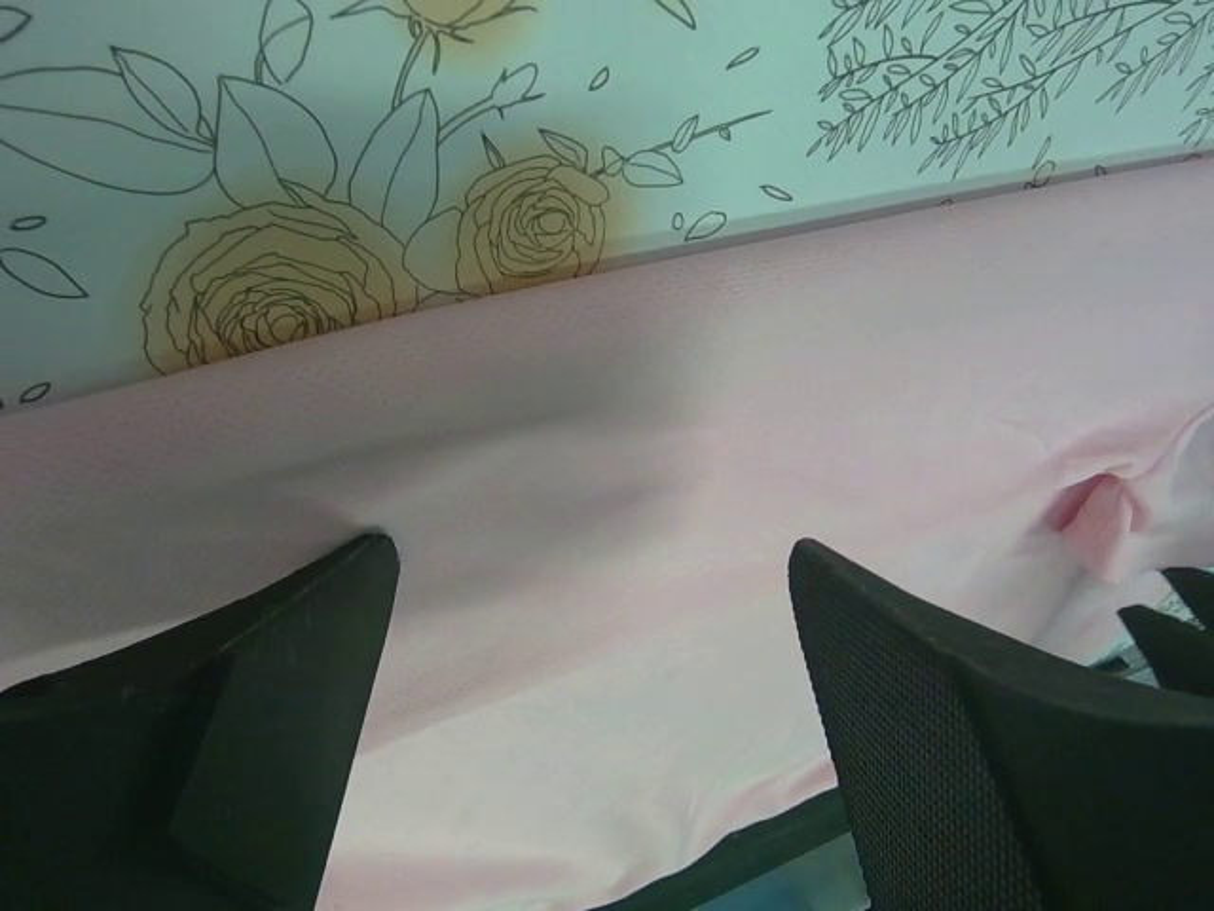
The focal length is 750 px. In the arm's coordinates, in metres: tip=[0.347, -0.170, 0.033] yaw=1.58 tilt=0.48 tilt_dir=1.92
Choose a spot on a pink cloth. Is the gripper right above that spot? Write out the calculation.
Pink cloth: at (596, 460)
Spot straight below the gripper: (554, 504)
Error right in the image ≈ 0.010 m
Error up in the image ≈ 0.009 m
Image right, in the arm's axes = (cos(yaw), sin(yaw)) = (cos(1.58), sin(1.58)) = (-0.009, 1.000)
Image up, in the arm's axes = (-sin(yaw), cos(yaw)) = (-1.000, -0.009)
Move = error right × image right + error up × image up = 0.010 × (-0.009, 1.000) + 0.009 × (-1.000, -0.009) = (-0.009, 0.010) m
Target = tip + move = (0.347, -0.170) + (-0.009, 0.010) = (0.338, -0.160) m
Distance to move = √((-0.009)² + 0.010²) = 0.013 m
Lined up (within 0.02 m)? 0.013 < 0.02, so yes
